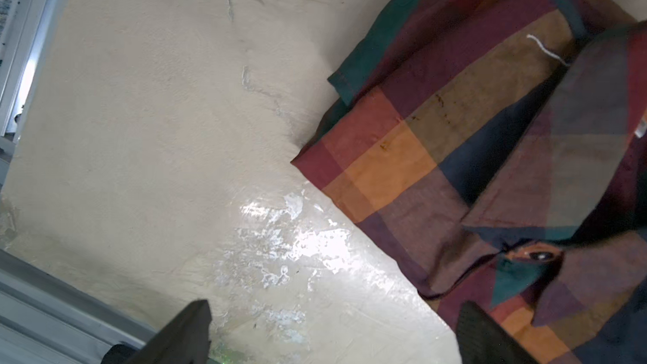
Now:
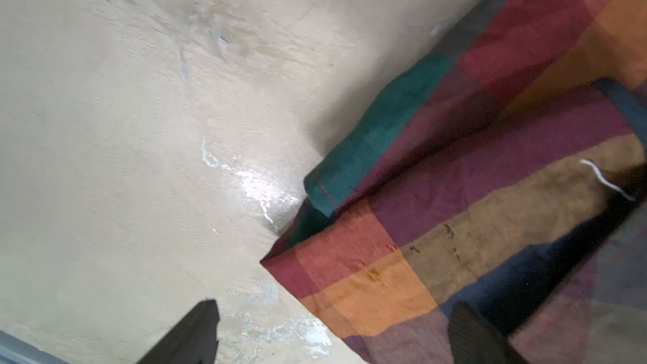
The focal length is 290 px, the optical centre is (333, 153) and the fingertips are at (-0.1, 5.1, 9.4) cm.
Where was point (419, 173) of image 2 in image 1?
[414, 58]
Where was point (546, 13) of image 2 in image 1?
out of view
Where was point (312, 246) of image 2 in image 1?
[336, 129]
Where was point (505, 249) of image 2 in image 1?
[483, 114]
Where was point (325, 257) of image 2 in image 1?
[346, 137]
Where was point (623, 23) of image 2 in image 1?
out of view
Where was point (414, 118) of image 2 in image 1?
[406, 22]
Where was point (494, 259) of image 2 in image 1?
[476, 123]
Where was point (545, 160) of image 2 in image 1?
[502, 35]
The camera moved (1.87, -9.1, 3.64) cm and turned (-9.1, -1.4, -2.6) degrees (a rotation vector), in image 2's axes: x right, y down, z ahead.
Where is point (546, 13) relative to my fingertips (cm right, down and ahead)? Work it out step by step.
Same point in image 1: out of view, so can't triangulate
Estimated depth ≈ 12.7 cm
Right of the camera ≈ 9.4 cm
Down from the camera ≈ -5.8 cm
From the fingertips = (right, down, depth) - fingertips = (9.4, -5.8, 12.7) - (-0.1, 5.1, 9.4) = (9.5, -10.9, 3.3) cm
Between the fingers? no
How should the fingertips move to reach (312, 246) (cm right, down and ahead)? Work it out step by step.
Same point in image 1: (336, 129)
Lens distortion: small
With the camera's turn undone = (336, 129) rotated by (9.1, 1.4, 2.6) degrees = (345, 82)
Disparity in y = 82 - 246 = -164 px
Pixels from centre = 82 - 153 = -71 px
Depth = (focal length * move down - pixels from centre * move ahead) / disparity = (290 * (-9.1) - (-71) * 3.64) / (-164) = (-2639 - (-258.44)) / (-164) = -2380.56 / (-164) = 14.5 cm
Right of the camera ≈ -1.0 cm
Down from the camera ≈ 4.4 cm
From the fingertips = (right, down, depth) - fingertips = (-1.0, 4.4, 14.5) - (-0.1, 5.1, 9.4) = (-0.9, -0.7, 5.1) cm
Between the fingers? no
